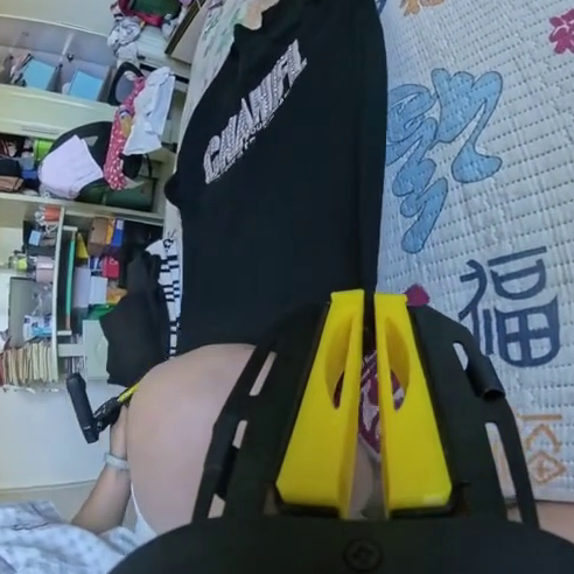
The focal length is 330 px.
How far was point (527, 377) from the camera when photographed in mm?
190

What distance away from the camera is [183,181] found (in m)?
0.807

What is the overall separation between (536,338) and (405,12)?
0.406 meters

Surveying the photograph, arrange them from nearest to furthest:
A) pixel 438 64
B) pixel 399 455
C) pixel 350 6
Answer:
pixel 399 455
pixel 438 64
pixel 350 6

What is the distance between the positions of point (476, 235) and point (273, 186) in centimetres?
32.0

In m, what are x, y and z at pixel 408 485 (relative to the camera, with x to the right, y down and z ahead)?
(0.023, 0.040, 0.055)

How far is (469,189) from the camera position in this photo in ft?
0.791

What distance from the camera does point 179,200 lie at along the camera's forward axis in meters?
0.814

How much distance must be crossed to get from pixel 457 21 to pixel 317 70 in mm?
217

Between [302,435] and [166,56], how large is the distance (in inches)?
102.43

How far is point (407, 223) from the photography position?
294 mm

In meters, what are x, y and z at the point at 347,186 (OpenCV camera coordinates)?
(0.065, -0.114, 0.356)

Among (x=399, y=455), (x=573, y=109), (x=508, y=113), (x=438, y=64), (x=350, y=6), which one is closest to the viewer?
(x=399, y=455)

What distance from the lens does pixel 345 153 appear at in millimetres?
361

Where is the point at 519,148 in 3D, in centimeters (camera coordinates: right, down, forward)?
(18.0, -11.6, 20.4)

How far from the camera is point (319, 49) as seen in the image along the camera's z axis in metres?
0.425

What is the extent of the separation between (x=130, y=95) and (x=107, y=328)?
1.612 meters

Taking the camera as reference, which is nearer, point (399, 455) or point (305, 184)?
point (399, 455)

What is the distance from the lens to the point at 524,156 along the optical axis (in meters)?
0.201

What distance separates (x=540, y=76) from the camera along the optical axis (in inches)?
7.28

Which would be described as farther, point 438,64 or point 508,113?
point 438,64

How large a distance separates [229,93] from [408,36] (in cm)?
49.7

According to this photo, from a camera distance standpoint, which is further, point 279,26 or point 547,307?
point 279,26
